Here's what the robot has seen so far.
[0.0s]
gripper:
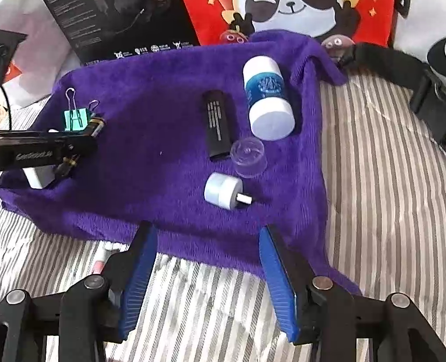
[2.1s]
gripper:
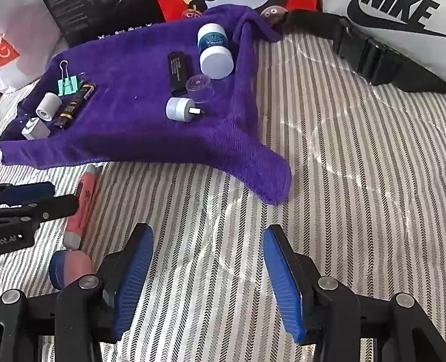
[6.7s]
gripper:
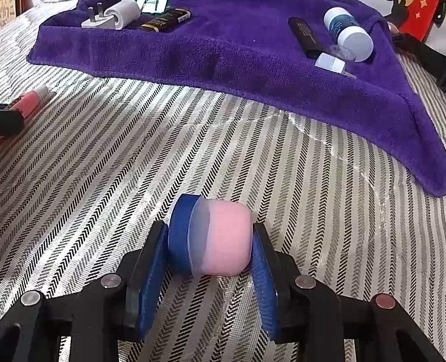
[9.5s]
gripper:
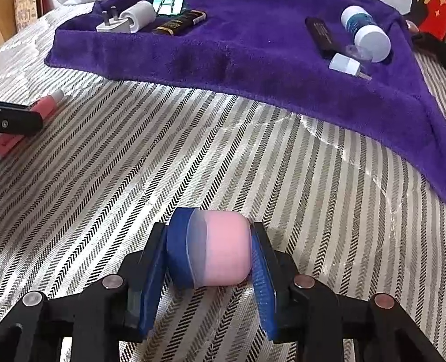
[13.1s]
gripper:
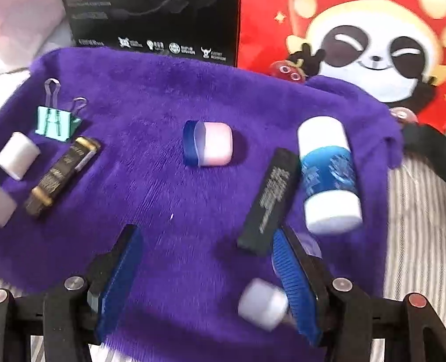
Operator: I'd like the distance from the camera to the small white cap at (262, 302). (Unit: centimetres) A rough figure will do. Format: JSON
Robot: {"estimate_cm": 13}
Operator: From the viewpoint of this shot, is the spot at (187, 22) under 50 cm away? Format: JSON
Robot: {"estimate": true}
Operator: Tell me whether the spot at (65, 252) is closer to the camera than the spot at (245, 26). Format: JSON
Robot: {"estimate": true}
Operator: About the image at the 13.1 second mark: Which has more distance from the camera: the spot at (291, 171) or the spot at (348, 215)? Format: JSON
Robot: {"estimate": "spot at (291, 171)"}
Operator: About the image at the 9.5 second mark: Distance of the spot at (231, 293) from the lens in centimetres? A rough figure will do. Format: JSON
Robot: {"estimate_cm": 11}
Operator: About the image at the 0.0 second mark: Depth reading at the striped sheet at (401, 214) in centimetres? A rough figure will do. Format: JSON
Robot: {"estimate_cm": 17}
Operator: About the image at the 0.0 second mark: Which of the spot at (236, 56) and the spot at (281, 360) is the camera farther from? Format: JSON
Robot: {"estimate": "spot at (236, 56)"}
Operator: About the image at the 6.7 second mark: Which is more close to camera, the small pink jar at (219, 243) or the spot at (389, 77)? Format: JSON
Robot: {"estimate": "small pink jar at (219, 243)"}
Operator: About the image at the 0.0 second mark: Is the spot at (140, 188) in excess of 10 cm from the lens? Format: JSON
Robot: {"estimate": true}
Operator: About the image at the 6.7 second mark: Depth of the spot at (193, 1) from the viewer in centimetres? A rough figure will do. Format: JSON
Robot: {"estimate_cm": 29}
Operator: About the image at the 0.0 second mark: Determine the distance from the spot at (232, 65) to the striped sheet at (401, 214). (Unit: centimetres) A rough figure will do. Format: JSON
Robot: {"estimate_cm": 21}
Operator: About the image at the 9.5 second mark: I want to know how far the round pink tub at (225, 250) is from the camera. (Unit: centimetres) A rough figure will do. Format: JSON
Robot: {"estimate_cm": 10}
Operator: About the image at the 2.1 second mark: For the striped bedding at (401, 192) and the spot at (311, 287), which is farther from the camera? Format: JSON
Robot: {"estimate": "striped bedding at (401, 192)"}
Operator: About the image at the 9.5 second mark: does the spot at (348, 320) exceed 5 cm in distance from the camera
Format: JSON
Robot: {"estimate": true}
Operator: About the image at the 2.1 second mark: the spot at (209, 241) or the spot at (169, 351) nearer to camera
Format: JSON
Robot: {"estimate": "spot at (169, 351)"}
